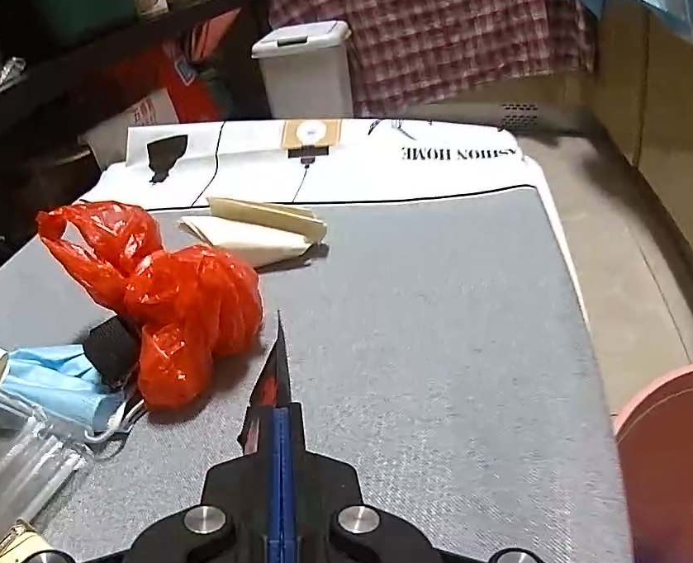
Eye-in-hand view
Prompt: Please tell me the depth of the point at (360, 125) as seen from the camera. Tell me briefly.
Response: The z-distance from the camera to the point at (360, 125) is 492 mm.

Prompt: Where along the depth axis is the point at (377, 114), counting from the camera? Tell me briefly.
Response: The point at (377, 114) lies at roughly 1264 mm from the camera.

Prompt: How far does the point at (553, 423) sit from the point at (280, 260)? Tell me briefly.
Response: The straight-line distance between the point at (280, 260) and the point at (553, 423) is 215 mm.

Prompt: How far back from the lens is the point at (280, 260)? Tell me briefly.
Response: The depth of the point at (280, 260) is 354 mm.

